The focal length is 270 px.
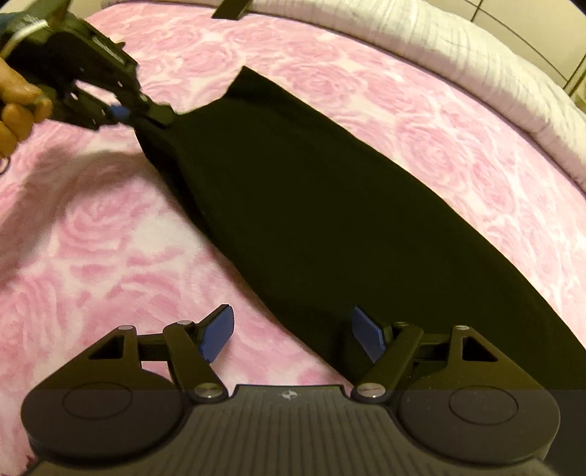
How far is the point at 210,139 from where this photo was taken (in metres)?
0.236

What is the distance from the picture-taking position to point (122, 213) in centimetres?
19.6

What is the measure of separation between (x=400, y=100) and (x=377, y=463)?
1.421ft

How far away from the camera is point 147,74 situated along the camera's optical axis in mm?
290

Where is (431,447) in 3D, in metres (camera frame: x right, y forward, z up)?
(0.027, 0.036, -0.038)

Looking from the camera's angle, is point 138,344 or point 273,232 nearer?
point 138,344

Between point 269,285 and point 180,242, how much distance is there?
2.96 inches

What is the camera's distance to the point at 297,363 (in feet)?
0.556

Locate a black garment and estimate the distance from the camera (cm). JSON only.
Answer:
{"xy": [330, 220], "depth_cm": 19.5}

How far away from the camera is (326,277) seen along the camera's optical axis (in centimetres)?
17.5

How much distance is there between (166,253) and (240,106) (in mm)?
176

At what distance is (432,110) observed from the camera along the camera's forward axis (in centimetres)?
35.4

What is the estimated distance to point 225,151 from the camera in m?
0.232

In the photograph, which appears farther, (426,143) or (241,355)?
(426,143)

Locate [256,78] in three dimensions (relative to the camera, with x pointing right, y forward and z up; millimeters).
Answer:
(-38, 270, 197)

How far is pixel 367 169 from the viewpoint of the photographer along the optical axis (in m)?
0.243

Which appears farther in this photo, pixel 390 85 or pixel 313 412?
pixel 390 85

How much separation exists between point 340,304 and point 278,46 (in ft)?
1.397
